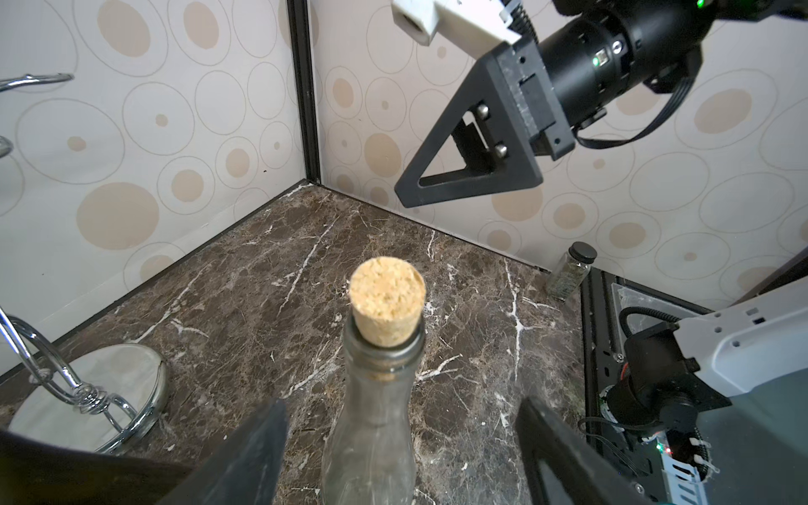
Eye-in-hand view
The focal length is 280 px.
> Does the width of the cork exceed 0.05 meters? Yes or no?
no
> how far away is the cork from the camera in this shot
0.081 meters
